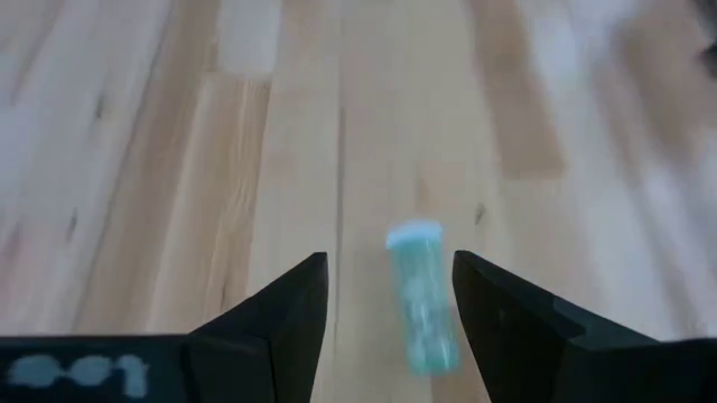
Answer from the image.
[request] I'm trying to tell which is farther from the camera, the surface at (220, 188) or the surface at (662, 68).
[reply] The surface at (662, 68).
[request] Please tell me whether the surface at (699, 316) or the surface at (368, 64) is farther from the camera.
[reply] The surface at (368, 64).
[request] how far apart the surface at (662, 68) and the surface at (220, 188)
Measure in millimeters.
[reply] Around 304 mm.
[request] how far away is the surface at (288, 363) from the camera in this shot
Measure in millimeters.
[reply] Around 68 mm.
[request] Which has the larger distance to the camera, the surface at (84, 329) or the surface at (643, 382)?
[reply] The surface at (84, 329).
[request] How distant is the surface at (699, 316) from the surface at (84, 329), in millimeters?
[reply] Around 294 mm.
